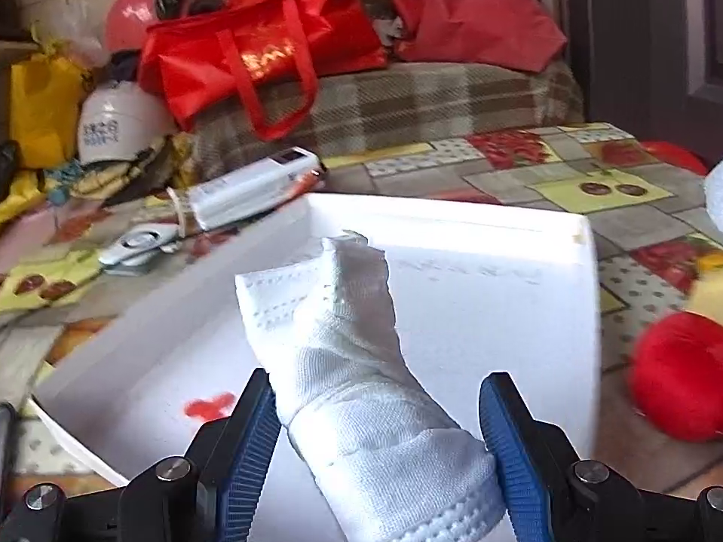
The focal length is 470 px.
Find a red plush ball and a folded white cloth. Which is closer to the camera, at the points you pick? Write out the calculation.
Red plush ball: pixel (687, 375), depth ≈ 17.4 cm
Folded white cloth: pixel (363, 397), depth ≈ 10.2 cm
Compare the depths: 10.2 < 17.4
Answer: folded white cloth
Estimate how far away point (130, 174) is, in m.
0.73
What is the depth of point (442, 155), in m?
0.62
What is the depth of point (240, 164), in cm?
77.1
